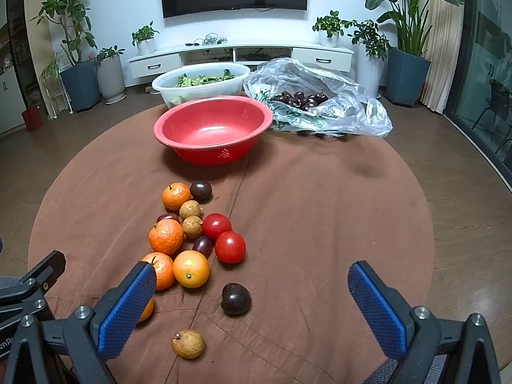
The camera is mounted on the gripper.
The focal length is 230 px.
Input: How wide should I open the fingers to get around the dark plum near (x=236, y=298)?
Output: The dark plum near (x=236, y=298): about 2.7 cm.
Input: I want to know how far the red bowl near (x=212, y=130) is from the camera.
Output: Approximately 43.1 cm.
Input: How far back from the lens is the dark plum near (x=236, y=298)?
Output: 18.7 cm from the camera.
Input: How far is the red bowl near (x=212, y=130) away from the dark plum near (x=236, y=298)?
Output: Estimated: 33.0 cm.
